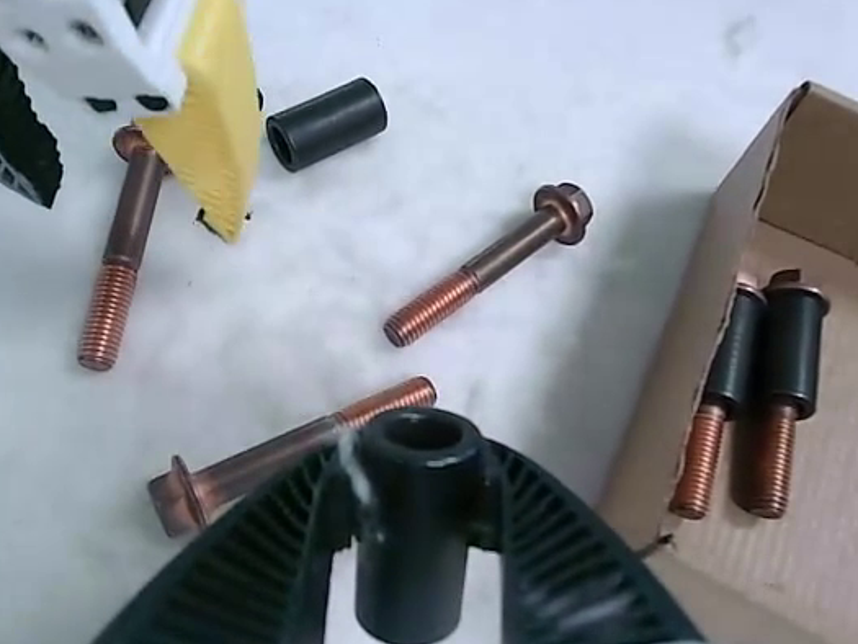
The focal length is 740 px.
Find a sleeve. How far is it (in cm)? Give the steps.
Location: (415, 528)
Opposite edges: (409, 407), (436, 641)
Span in the image = sqrt((436 - 409)^2 + (641 - 407)^2) = 236 px
True span ≈ 4.1 cm
Distance = focal length * true span / span in the image = 740 * 4.1 / 236 = 12.9 cm
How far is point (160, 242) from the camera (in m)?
0.212
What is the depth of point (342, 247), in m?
0.222
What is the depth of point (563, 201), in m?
0.224
